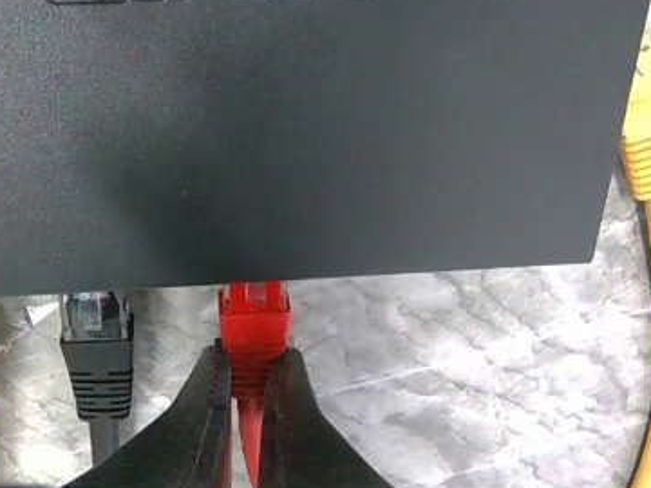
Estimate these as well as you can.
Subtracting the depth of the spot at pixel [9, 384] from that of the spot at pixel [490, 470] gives 0.033 m.
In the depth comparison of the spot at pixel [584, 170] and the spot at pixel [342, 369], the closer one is the spot at pixel [584, 170].
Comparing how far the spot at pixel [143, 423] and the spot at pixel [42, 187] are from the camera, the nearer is the spot at pixel [42, 187].
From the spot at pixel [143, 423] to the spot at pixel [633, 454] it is 0.124 m.
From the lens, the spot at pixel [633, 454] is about 0.184 m away.
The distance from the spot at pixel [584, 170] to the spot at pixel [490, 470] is 0.093 m.
